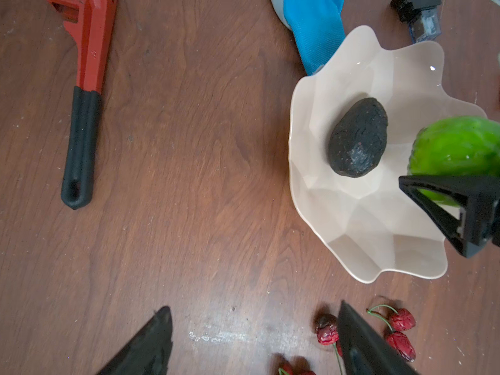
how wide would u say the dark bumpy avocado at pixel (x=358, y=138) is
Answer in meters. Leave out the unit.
0.056
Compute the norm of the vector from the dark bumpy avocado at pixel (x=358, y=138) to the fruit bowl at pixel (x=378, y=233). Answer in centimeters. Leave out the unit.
11.3
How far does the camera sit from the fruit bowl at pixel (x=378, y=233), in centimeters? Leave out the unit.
25.5
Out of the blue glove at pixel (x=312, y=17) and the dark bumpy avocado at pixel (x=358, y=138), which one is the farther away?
blue glove
